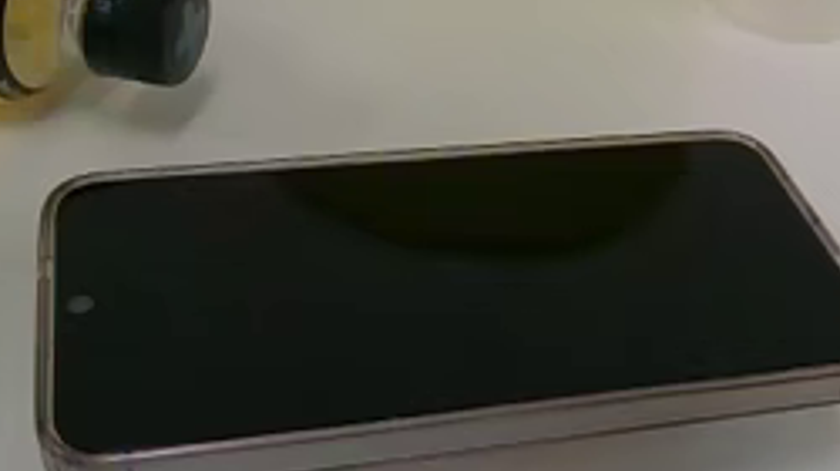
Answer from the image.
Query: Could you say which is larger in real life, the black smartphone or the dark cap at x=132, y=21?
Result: the black smartphone
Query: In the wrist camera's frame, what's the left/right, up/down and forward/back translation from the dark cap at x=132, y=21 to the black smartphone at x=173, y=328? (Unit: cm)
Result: right 3.3 centimetres; down 6.3 centimetres; back 8.9 centimetres
